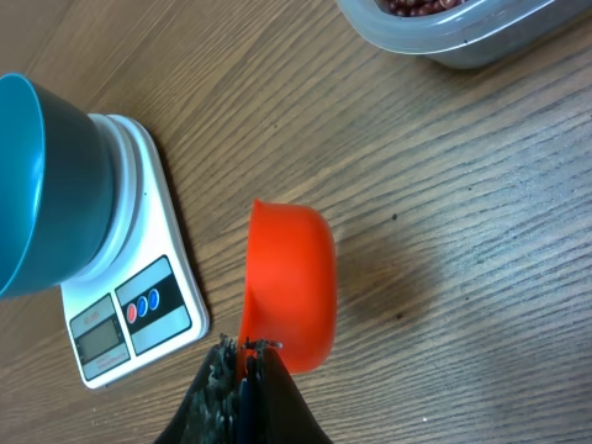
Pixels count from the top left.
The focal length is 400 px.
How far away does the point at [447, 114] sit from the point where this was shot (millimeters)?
211 millimeters
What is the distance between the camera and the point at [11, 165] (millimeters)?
333 millimeters
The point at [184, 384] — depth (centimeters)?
28.4 centimeters
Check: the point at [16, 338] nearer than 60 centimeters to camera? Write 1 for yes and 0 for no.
1
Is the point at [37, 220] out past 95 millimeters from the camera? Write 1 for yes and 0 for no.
1
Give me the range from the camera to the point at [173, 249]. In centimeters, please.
27.6 centimeters
